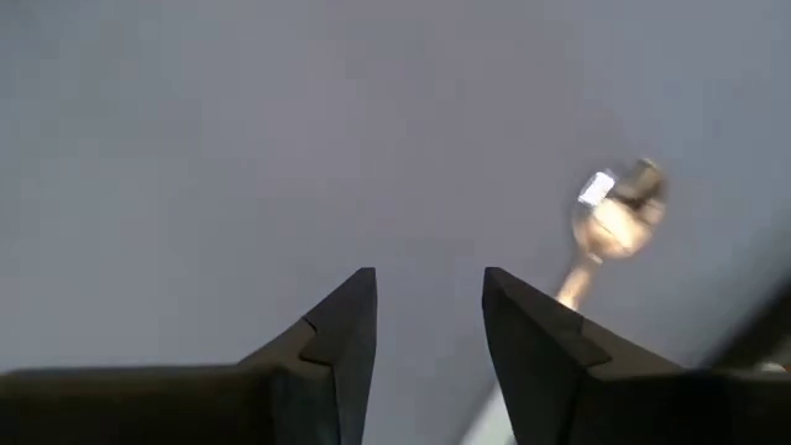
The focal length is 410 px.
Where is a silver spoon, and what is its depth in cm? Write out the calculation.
Location: (612, 211)
Opposite edges: (575, 201), (629, 256)
Size in pixels = sqrt((629 - 575)**2 + (256 - 201)**2) = 77 px
Actual size ~ 3.2 cm
Distance = focal length * actual size / size in pixels = 410 * 3.2 / 77 = 17.0 cm
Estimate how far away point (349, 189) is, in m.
0.18
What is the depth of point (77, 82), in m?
0.18
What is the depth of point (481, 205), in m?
0.18
